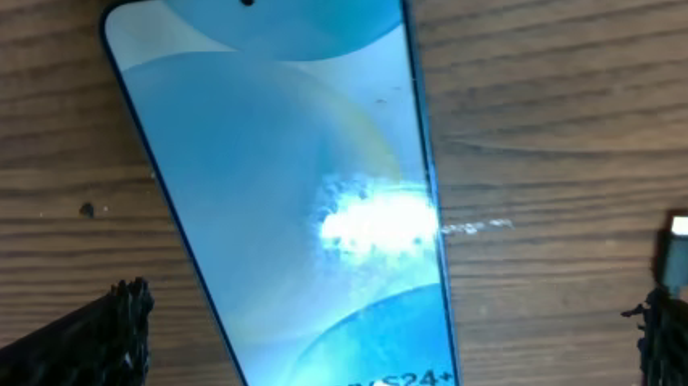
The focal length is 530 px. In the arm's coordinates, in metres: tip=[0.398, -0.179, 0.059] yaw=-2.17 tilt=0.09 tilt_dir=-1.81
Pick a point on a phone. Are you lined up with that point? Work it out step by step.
Phone: pixel (265, 60)
Spot straight below the gripper: (382, 189)
Gap right in the image ~ -0.027 m
Gap up in the image ~ 0.036 m
Image right, in the arm's axes = (cos(yaw), sin(yaw)) = (cos(-2.17), sin(-2.17)) = (-0.564, -0.826)
Image up, in the arm's axes = (-sin(yaw), cos(yaw)) = (0.826, -0.564)
Move = gap right * image right + gap up * image up = -0.027 * (-0.564, -0.826) + 0.036 * (0.826, -0.564) = (0.045, 0.002) m
New position = tip + move = (0.398, -0.179) + (0.045, 0.002) = (0.443, -0.177) m
Length of the move = sqrt(0.045**2 + 0.002**2) = 0.045 m
Lined up (within 0.02 m)? 0.045 >= 0.02, so no
